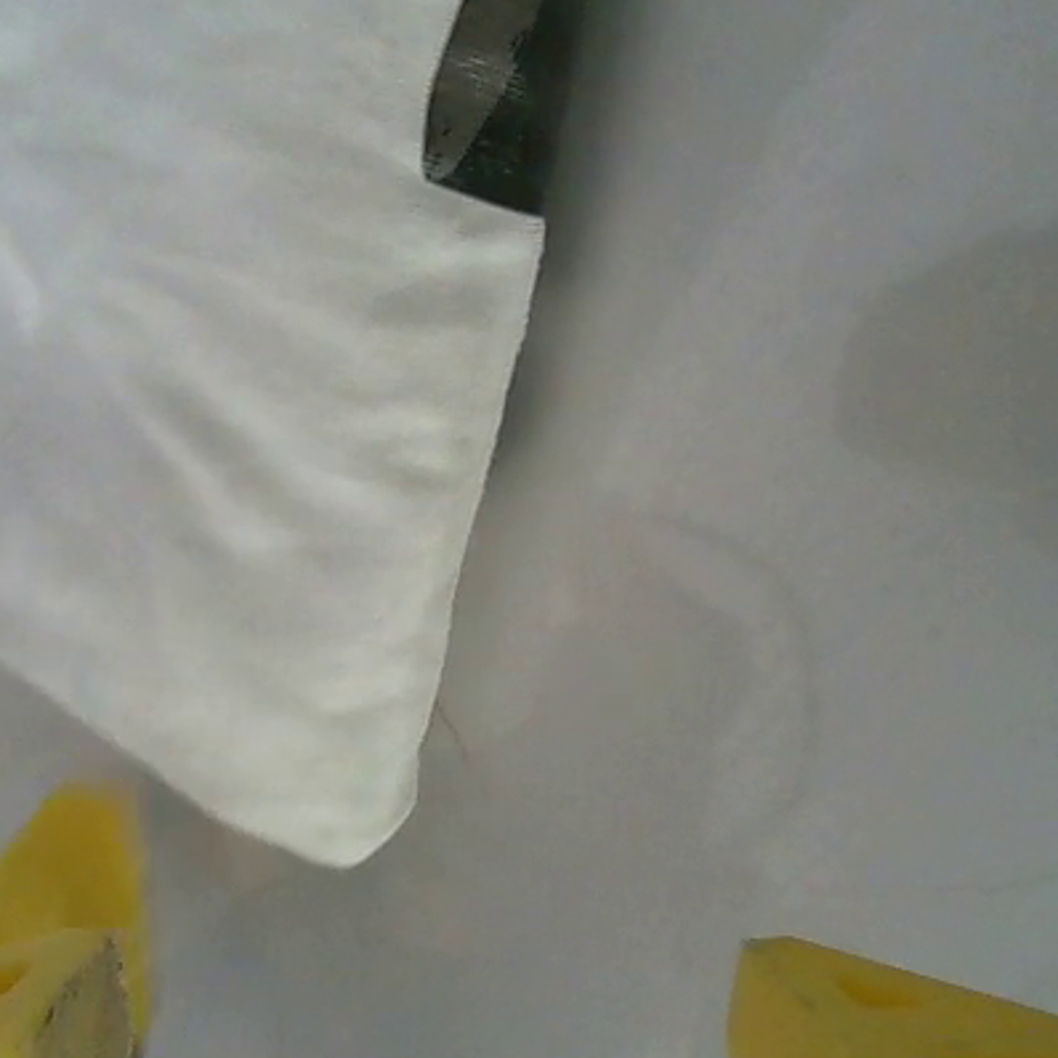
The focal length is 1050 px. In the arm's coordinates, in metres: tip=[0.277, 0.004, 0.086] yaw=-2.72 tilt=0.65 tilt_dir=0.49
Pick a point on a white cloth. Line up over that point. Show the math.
White cloth: at (163, 344)
Spot straight below the gripper: (759, 637)
Offset right in the picture ≈ -0.070 m
Offset up in the picture ≈ 0.039 m
Picture right, in the arm's axes = (cos(yaw), sin(yaw)) = (cos(-2.72), sin(-2.72)) = (-0.912, -0.409)
Picture up, in the arm's axes = (-sin(yaw), cos(yaw)) = (0.409, -0.912)
Move = offset right * picture right + offset up * picture up = -0.070 * (-0.912, -0.409) + 0.039 * (0.409, -0.912) = (0.080, -0.007) m
Goal = tip + move = (0.277, 0.004) + (0.080, -0.007) = (0.357, -0.003) m
Length of the move = sqrt(0.080^2 + (-0.007)^2) = 0.080 m
Lined up before the move (within 0.02 m)? 0.080 >= 0.02, so no
